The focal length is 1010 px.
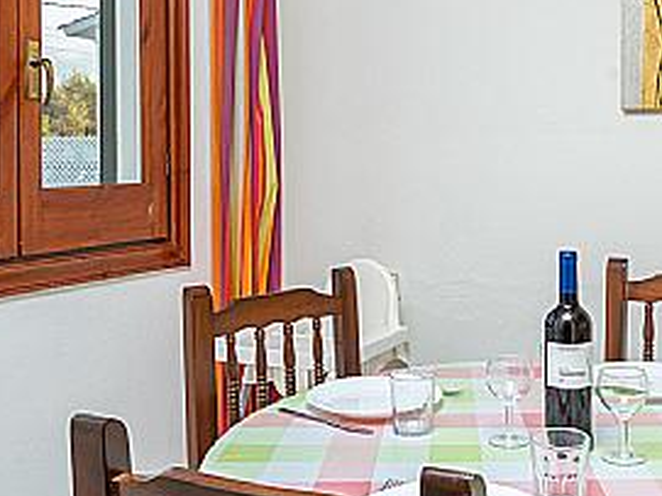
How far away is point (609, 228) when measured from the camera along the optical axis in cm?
267

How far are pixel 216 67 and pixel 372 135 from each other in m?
0.51

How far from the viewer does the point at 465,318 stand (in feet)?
9.59

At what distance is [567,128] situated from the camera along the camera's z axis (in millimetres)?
2718

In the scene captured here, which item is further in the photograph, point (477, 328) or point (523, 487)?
point (477, 328)

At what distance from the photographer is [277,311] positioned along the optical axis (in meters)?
2.15

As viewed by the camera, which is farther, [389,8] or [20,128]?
[389,8]

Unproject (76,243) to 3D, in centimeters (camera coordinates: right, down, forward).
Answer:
(-60, -1, 256)

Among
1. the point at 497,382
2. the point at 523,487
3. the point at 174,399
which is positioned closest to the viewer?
the point at 523,487

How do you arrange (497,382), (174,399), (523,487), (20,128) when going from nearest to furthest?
(523,487), (497,382), (20,128), (174,399)

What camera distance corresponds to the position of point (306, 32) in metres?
3.16

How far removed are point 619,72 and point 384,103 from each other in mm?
734

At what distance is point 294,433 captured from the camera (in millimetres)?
1715

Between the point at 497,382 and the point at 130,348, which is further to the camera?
the point at 130,348

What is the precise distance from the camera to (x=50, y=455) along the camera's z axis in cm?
250

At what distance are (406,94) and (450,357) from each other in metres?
0.79

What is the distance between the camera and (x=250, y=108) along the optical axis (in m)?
2.88

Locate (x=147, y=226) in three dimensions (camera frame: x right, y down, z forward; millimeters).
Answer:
(-474, -61, 2809)

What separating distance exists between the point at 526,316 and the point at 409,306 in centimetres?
37

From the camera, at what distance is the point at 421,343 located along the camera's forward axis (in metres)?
3.00

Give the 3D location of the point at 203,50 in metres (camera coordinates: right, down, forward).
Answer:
(-0.35, -0.57, 2.96)

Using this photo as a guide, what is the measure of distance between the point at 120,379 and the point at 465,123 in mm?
1158

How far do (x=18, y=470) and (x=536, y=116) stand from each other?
1.56 meters
